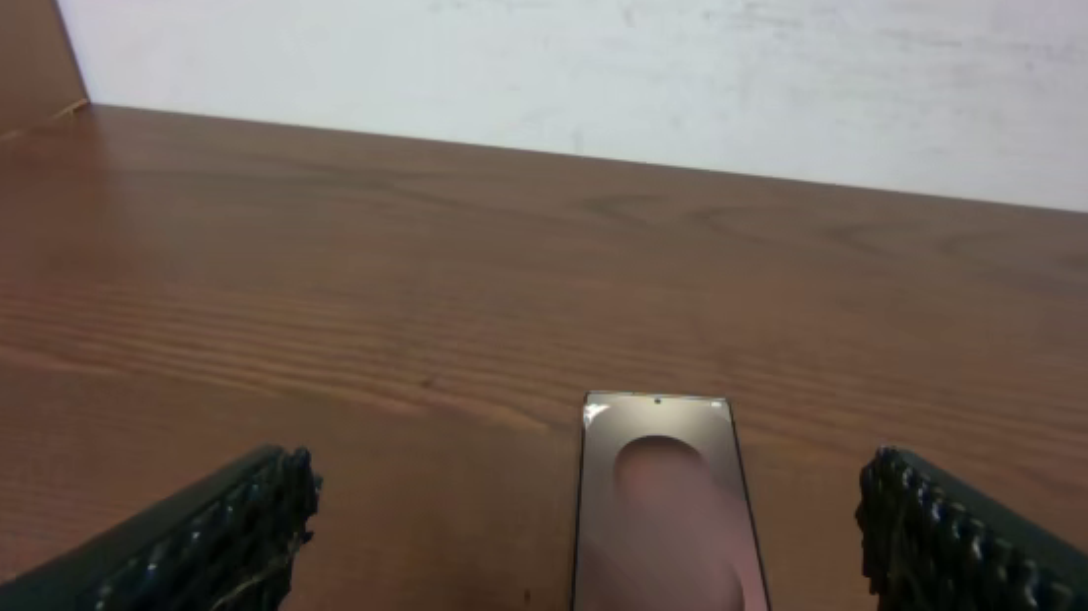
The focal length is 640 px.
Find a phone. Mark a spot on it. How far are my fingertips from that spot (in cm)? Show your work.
Where the fingertips would meet: pixel (582, 483), depth ≈ 9.5 cm
Phone: pixel (669, 558), depth ≈ 26.5 cm
Forward = object depth − fingertip depth = 26.5 − 9.5 = 17.0 cm
Right of the fingertips ≈ 3.4 cm
Down from the fingertips ≈ 9.2 cm
Total distance = √(forward² + right² + down²) = √(17.0² + 3.4² + 9.2²) = 19.6 cm
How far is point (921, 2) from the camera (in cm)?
52.5
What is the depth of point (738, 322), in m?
0.410
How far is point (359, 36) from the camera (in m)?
0.574
